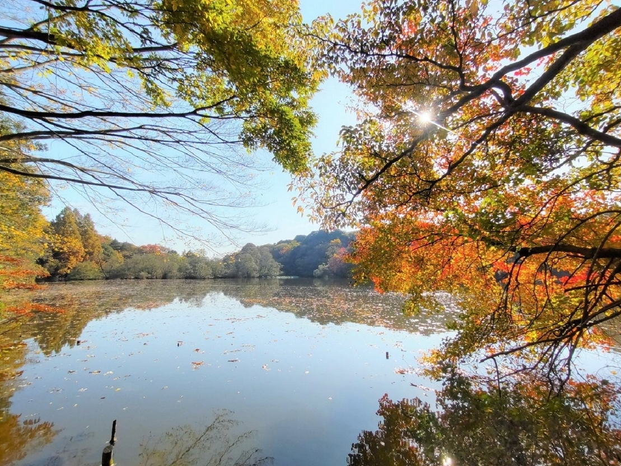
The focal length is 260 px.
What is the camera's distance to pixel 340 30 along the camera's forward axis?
3180 mm

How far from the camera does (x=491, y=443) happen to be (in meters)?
4.07

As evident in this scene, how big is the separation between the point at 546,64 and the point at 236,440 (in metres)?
7.24

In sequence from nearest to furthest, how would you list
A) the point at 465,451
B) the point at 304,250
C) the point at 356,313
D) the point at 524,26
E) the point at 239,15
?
1. the point at 524,26
2. the point at 239,15
3. the point at 465,451
4. the point at 356,313
5. the point at 304,250

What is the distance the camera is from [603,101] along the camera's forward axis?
334 centimetres

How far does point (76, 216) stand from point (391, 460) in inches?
270

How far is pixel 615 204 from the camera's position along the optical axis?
4.09 m

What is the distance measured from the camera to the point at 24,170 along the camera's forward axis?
3887 millimetres

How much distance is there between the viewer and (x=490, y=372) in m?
6.40

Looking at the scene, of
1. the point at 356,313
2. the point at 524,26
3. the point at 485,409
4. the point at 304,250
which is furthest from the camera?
the point at 304,250

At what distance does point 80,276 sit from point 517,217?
42.4 metres

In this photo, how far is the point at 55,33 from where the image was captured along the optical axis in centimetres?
212

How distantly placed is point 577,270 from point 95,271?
42122 mm

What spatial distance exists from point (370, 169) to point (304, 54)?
1.89 metres

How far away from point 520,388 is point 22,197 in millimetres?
14144

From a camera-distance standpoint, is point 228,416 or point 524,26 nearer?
point 524,26

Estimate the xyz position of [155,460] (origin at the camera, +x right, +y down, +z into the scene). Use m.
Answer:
(-2.25, 3.33, 3.94)

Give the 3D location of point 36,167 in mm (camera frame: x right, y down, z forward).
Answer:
(-3907, -946, 3854)

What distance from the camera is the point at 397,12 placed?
2707 millimetres

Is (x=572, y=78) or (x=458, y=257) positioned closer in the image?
(x=572, y=78)

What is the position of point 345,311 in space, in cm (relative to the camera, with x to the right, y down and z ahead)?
(215, 460, 1538)

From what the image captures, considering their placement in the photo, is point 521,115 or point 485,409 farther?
point 485,409

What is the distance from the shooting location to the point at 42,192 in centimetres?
710
